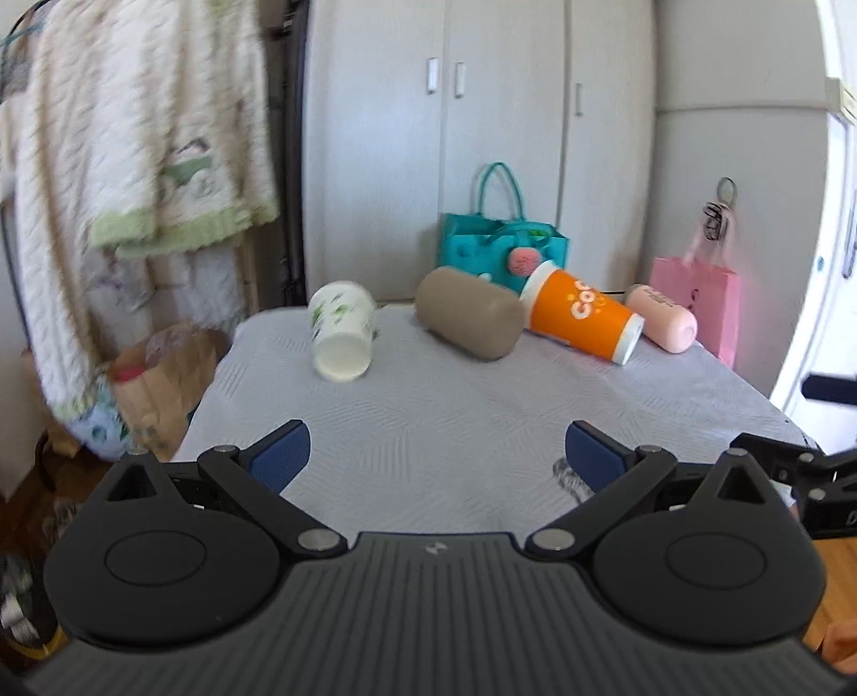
**Question:** How much is the distance from the orange cup at (581,315) to the taupe cup at (469,318)?
**Answer:** Approximately 0.128 m.

**Question:** How wide is the white leaf-print paper cup at (343,328), so I know how far to open the claw?
**Answer:** Approximately 0.061 m.

**Question:** Distance of the cloth-covered bench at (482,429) from the lens?
**Answer:** Approximately 0.306 m.

**Question:** Next, the distance between the pink cup at (664,318) and the white leaf-print paper cup at (343,328).
**Answer:** Approximately 0.385 m.

